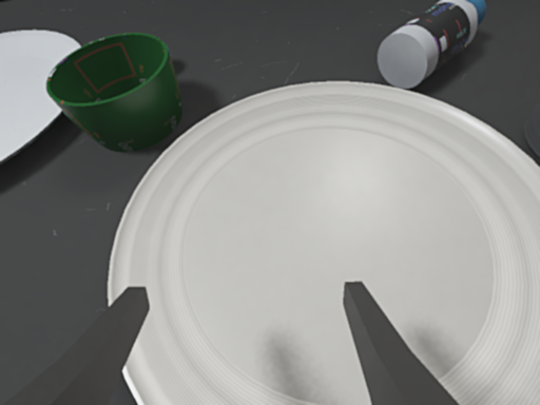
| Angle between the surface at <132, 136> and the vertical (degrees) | 10° |
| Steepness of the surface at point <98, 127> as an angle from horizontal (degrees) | 84° |
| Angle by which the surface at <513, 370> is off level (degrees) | 18° |
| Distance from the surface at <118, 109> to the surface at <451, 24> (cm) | 27.2 centimetres |
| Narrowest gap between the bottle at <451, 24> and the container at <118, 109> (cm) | 17.9 centimetres |
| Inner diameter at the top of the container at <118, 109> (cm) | 9.4 centimetres |
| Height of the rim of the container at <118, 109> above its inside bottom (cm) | 5.4 centimetres |
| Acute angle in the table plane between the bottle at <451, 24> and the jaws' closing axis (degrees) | 40° |
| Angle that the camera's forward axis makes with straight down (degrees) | 35° |
